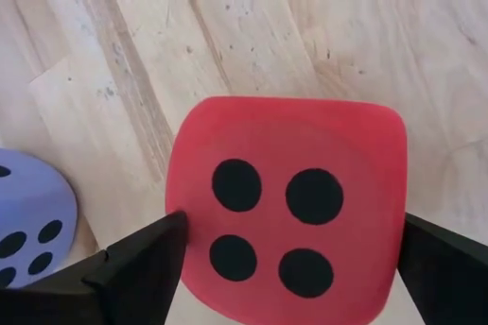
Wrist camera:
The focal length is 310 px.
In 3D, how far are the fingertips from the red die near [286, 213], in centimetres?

Something like 1.9 centimetres.

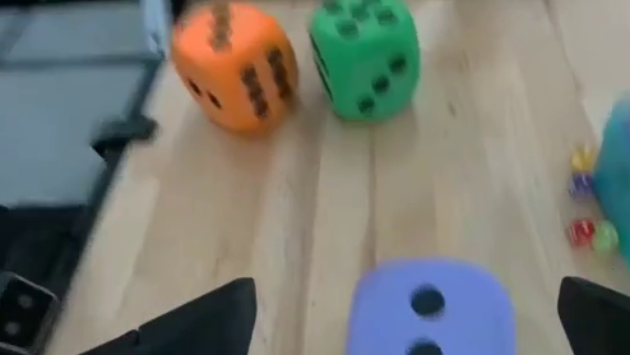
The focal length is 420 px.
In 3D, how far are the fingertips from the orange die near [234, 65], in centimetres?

Something like 27.7 centimetres.

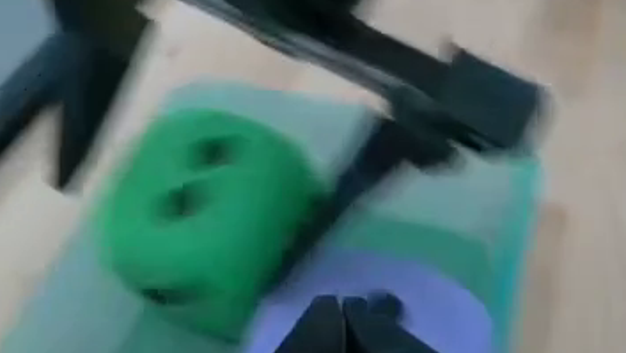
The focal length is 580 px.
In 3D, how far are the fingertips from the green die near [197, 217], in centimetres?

Something like 10.9 centimetres.

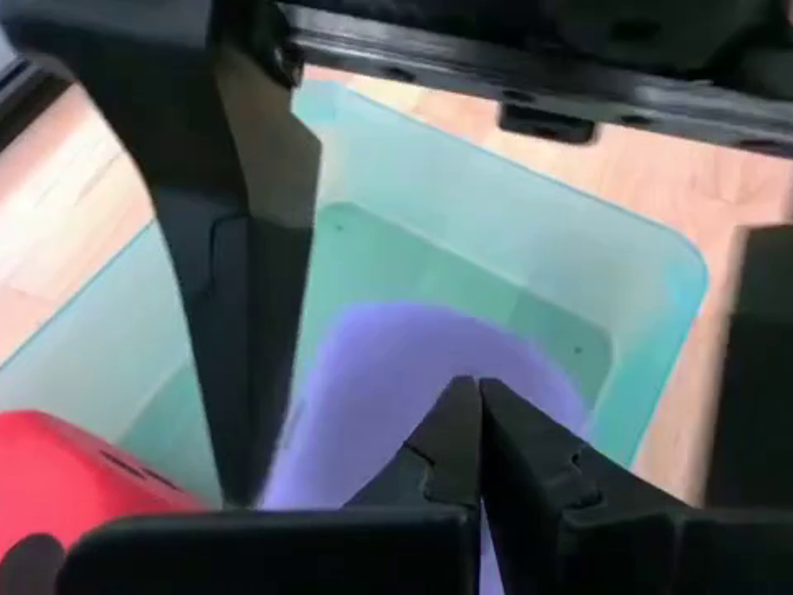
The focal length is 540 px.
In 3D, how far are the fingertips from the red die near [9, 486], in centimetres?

Something like 12.0 centimetres.

